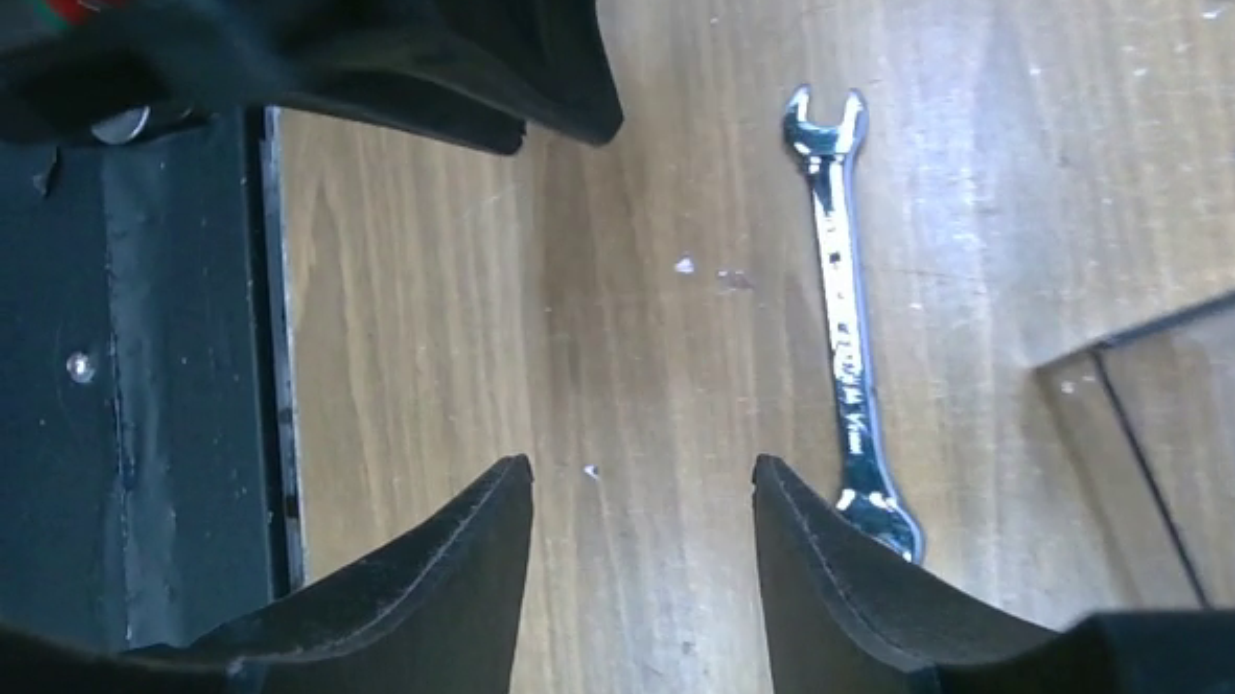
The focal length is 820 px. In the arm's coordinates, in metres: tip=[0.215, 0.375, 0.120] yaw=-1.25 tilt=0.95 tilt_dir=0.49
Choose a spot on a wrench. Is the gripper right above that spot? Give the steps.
Wrench: pixel (870, 504)
Where the gripper would land: (734, 451)
Gap right in the picture ≈ 0.040 m
Gap up in the picture ≈ -0.015 m
Picture right, in the arm's axes = (cos(yaw), sin(yaw)) = (cos(-1.25), sin(-1.25)) = (0.315, -0.949)
Picture up, in the arm's axes = (-sin(yaw), cos(yaw)) = (0.949, 0.315)
Move = gap right * picture right + gap up * picture up = 0.040 * (0.315, -0.949) + (-0.015) * (0.949, 0.315) = (-0.002, -0.043) m
Target = tip + move = (0.215, 0.375) + (-0.002, -0.043) = (0.213, 0.332) m
Distance to move = sqrt((-0.002)^2 + (-0.043)^2) = 0.043 m
Lined up (within 0.02 m)? 0.043 >= 0.02, so no
